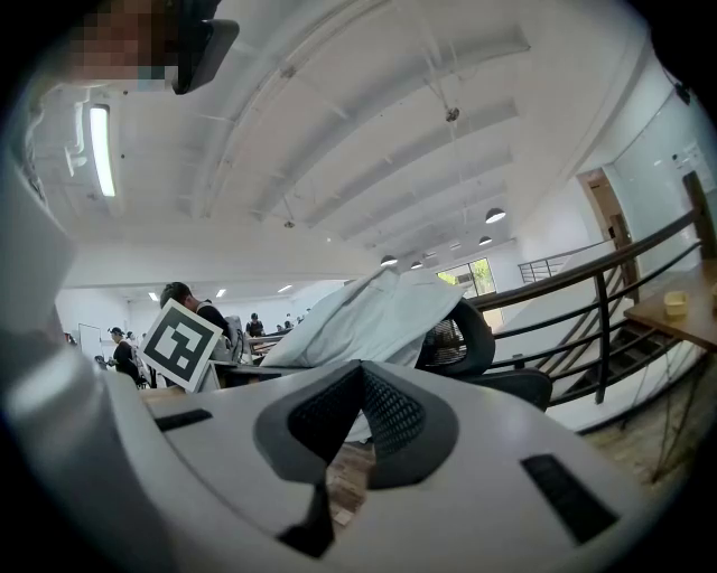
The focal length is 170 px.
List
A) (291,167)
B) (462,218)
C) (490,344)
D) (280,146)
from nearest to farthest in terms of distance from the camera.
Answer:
1. (490,344)
2. (280,146)
3. (291,167)
4. (462,218)

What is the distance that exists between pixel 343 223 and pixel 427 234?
3.37 m

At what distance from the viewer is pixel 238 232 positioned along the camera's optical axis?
3.54 m

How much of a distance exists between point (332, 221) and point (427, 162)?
10.126ft

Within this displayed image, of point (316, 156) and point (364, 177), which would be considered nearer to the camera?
point (316, 156)

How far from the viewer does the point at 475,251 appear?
19.973 ft

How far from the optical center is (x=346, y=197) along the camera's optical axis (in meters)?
4.04

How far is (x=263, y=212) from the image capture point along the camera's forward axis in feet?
11.30

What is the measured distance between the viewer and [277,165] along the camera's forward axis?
8.322 feet

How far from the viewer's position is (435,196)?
431.6 centimetres

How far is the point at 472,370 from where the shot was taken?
0.24 m

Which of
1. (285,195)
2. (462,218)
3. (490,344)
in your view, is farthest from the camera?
(462,218)

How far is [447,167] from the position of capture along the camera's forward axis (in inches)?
132.29

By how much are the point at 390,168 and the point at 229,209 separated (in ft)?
12.14

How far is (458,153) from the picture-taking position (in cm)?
294.4

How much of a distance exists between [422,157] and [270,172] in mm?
3151

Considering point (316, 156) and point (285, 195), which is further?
point (285, 195)

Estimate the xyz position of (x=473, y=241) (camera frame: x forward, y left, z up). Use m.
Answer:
(6.091, -4.639, 1.663)

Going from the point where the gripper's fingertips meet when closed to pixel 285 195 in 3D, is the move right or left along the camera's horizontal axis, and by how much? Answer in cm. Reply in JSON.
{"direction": "left", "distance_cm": 159.5}

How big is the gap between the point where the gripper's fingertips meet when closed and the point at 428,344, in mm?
242

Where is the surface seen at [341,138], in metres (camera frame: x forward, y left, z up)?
(2.213, 0.301, 2.290)

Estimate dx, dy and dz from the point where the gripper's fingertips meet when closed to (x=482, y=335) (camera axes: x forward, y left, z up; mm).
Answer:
(138, -214, -38)

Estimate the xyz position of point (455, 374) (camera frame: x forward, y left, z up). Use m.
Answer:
(0.249, -0.165, -0.161)

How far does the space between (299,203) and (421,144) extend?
3.08m

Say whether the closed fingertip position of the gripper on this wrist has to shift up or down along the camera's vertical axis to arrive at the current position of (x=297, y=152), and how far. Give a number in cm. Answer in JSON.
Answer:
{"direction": "up", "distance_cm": 229.3}

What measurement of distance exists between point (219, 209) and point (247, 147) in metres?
1.64

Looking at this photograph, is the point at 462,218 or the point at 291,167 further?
the point at 462,218
